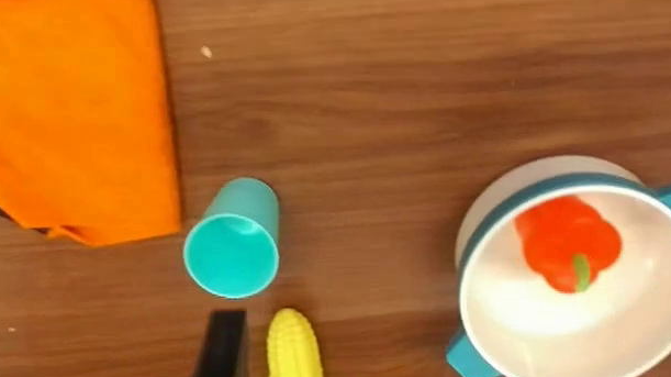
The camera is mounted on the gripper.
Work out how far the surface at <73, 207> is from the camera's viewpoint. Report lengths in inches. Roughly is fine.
19 inches

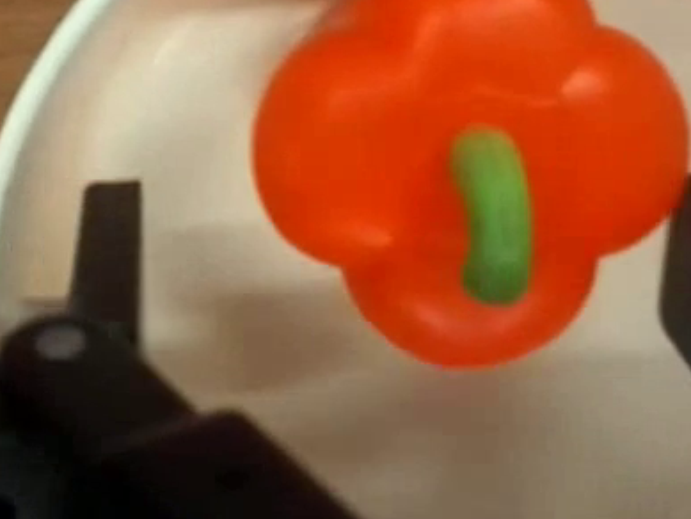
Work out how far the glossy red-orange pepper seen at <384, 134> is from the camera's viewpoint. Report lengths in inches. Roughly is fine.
6 inches

